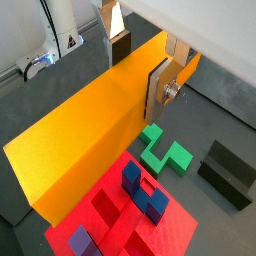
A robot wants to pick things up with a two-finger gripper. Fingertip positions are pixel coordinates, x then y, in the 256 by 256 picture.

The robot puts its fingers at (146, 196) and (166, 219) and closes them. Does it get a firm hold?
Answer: Yes

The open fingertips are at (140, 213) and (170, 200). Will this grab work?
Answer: Yes

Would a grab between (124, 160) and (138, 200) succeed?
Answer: Yes

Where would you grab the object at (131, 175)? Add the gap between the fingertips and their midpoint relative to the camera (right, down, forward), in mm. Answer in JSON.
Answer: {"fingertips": [[117, 167], [146, 192]], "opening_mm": 78, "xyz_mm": [14, 85, 352]}

